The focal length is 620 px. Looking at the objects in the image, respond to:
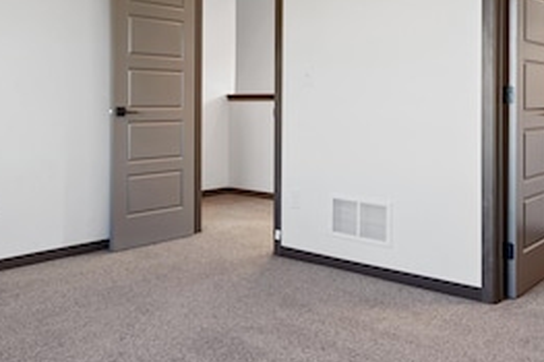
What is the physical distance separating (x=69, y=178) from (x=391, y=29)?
2.23m

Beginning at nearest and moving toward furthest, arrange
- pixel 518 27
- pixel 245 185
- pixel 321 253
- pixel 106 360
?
pixel 106 360 → pixel 518 27 → pixel 321 253 → pixel 245 185

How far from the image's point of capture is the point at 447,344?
9.41 feet

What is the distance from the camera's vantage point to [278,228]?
4.25m

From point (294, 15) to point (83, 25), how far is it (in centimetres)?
142

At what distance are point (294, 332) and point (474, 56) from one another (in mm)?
1696

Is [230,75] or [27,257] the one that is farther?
[230,75]

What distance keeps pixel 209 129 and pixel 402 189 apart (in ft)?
11.0

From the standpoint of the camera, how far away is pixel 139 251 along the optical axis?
13.9 feet

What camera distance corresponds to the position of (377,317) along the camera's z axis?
3171mm

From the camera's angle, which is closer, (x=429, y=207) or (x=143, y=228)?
(x=429, y=207)

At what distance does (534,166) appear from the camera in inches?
149

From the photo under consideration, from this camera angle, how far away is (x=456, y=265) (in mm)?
3585

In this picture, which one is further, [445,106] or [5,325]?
[445,106]

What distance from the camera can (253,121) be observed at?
680 cm

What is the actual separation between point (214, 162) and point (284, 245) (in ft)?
8.99

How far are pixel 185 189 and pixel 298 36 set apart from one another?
146cm

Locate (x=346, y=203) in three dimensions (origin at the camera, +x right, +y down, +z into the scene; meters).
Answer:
(0.43, 0.12, 3.95)

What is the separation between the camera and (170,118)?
4.47 m

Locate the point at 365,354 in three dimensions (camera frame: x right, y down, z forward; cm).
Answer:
(35, 68, 270)

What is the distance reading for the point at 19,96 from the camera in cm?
362

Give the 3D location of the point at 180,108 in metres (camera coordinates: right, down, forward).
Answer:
(-0.69, -0.55, 4.55)

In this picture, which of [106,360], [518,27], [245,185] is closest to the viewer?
[106,360]
